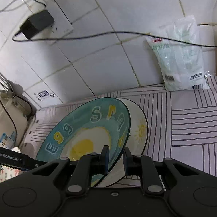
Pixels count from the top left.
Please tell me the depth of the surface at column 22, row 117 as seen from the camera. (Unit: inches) I'd say 19.2 in.
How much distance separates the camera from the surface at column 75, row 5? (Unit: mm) The camera is 217 mm from the surface at column 75, row 5.
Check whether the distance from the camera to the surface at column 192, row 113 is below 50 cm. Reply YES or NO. YES
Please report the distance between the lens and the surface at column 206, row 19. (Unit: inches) Roughly 6.3 in from the viewpoint.
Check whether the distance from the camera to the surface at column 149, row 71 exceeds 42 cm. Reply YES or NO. NO
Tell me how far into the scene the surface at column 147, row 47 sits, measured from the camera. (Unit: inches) Roughly 10.2 in.
